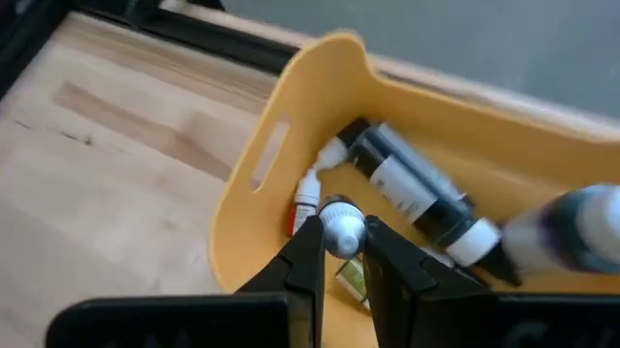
> For this image, is the red-bodied bottle at [306, 205] less than 8.4 cm away from the camera?
No.
> For the log: distance between the small food coloring bottle at [341, 230] and the red-bodied bottle at [306, 205] (centimeters)?
10.5 cm.
> Does the spot at [158, 259] lie beyond 40 cm of the camera?
No.
> Tell me the distance from the viewpoint to the open yellow bin at [291, 106]. Measure in centimeters.
16.8 cm.
> Taking 20 cm as the threshold, is the small food coloring bottle at [341, 230] beyond it from the camera?
No.
> What is the true 3D distance from the larger dark bottle at [408, 188] to the spot at [58, 127] (centimeters)?
30.0 cm.
> From this vantage point, how far off is the larger dark bottle at [408, 188] (centimeters)?
17.7 cm.
